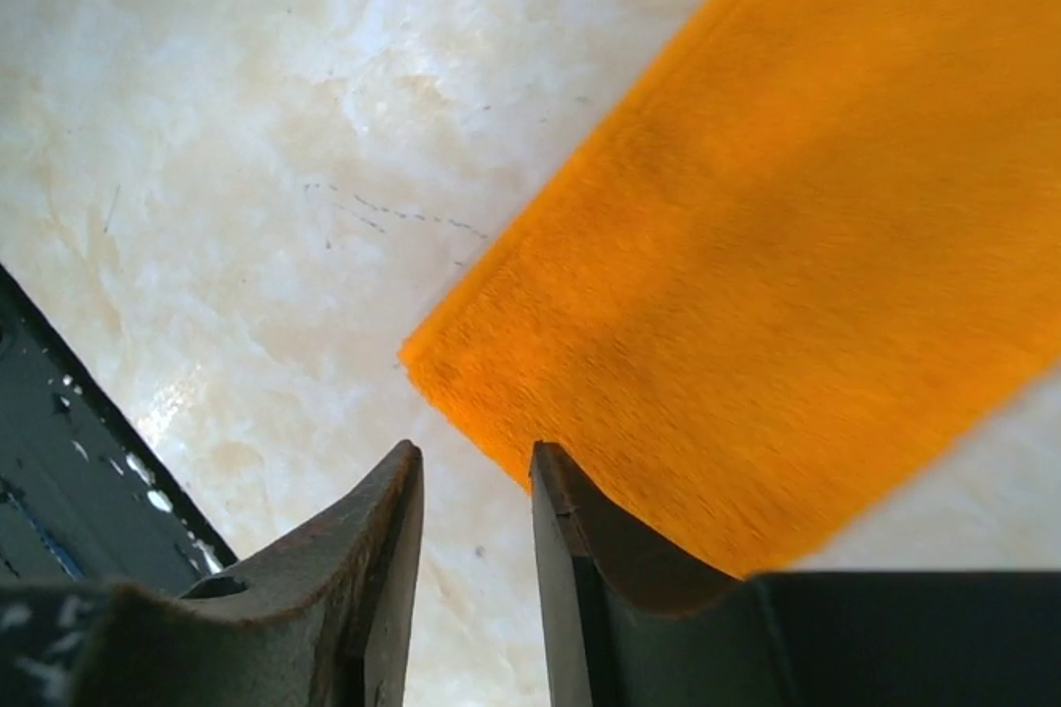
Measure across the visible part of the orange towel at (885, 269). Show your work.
True size: about 13.1 cm
Edges: (658, 60), (1015, 389)
Size in pixels = sqrt((1015 - 658)^2 + (389 - 60)^2) = 485 px
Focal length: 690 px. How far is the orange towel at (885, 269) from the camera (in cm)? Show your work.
Depth = focal length * true size / size in pixels = 690 * 13.1 / 485 = 18.6 cm
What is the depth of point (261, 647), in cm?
4.5
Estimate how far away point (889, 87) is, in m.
0.174
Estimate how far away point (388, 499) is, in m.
0.106
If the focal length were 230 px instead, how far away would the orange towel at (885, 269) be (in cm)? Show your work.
Depth = focal length * true size / size in pixels = 230 * 13.1 / 485 = 6.2 cm
